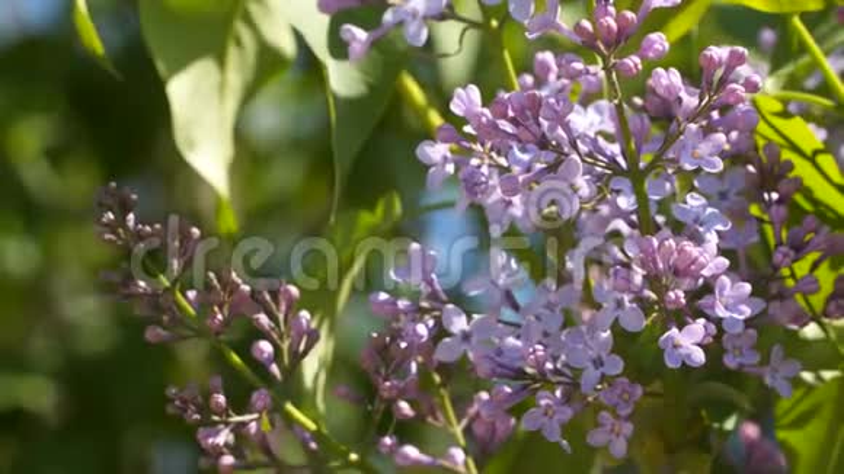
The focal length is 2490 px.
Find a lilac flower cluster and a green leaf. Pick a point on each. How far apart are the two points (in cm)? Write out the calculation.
Lilac flower cluster: at (214, 326), depth ≈ 62.3 cm
Green leaf: at (342, 294), depth ≈ 69.3 cm
Difference across the image ≈ 3.0 cm
Depth difference = 69.3 - 62.3 = 7.0 cm
Distance = sqrt(difference across the image^2 + depth difference^2) = sqrt(3.0^2 + 7.0^2) = 7.6 cm
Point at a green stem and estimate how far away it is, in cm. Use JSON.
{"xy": [630, 156], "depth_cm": 60.0}
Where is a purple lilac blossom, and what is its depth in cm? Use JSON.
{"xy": [684, 346], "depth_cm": 57.9}
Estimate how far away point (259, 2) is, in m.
0.71
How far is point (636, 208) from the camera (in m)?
0.61
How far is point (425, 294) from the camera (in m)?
0.63
